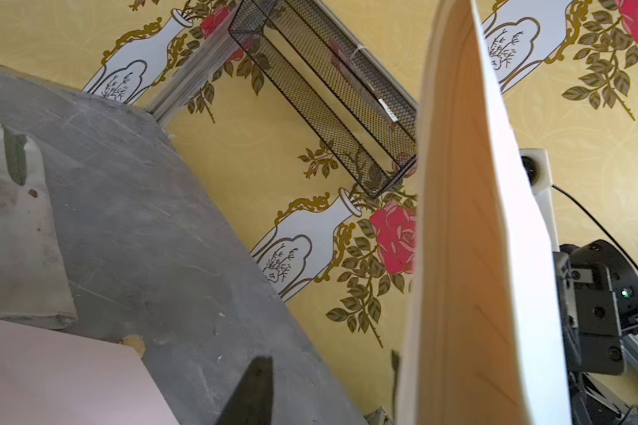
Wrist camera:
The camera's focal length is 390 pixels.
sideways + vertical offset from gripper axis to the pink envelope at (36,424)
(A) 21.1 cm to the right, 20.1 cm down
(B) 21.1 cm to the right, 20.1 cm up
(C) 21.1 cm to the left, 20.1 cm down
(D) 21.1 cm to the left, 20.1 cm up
C
